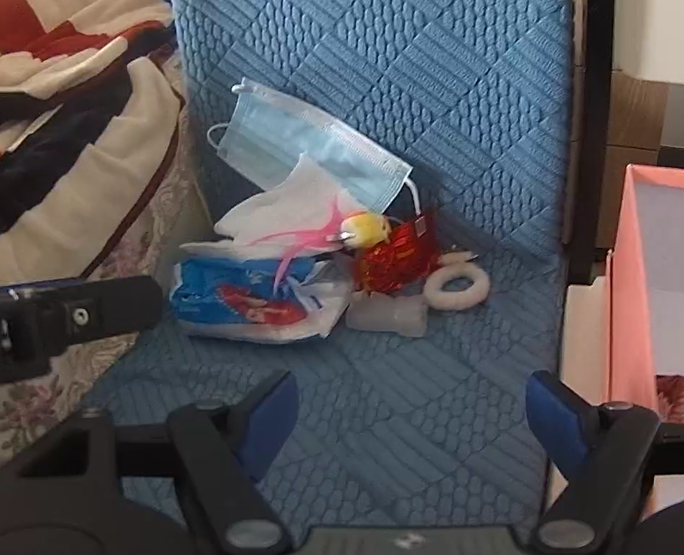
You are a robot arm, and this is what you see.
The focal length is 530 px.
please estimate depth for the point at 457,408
34.7 cm
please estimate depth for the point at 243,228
47.9 cm
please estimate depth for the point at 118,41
48.7 cm
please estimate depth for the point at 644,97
73.8 cm
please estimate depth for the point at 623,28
30.1 cm
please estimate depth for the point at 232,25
41.0 cm
